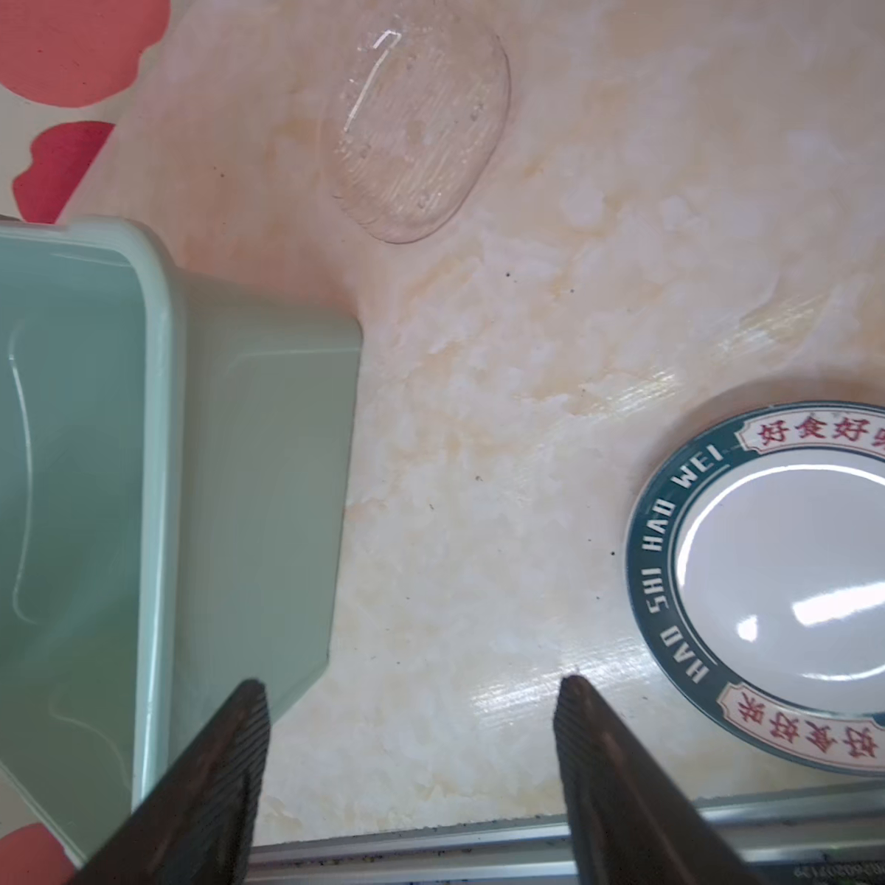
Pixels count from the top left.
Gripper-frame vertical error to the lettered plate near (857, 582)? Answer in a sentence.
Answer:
The TCP, moving up or down in the gripper's own frame to center on the lettered plate near (857, 582), needs to go 0.097m down.
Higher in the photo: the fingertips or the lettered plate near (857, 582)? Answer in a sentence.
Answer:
The lettered plate near (857, 582) is higher in the photo.
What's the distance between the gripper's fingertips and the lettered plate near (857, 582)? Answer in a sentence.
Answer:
Distance from the claw tips to the lettered plate near (857, 582) is estimated at 0.284m.
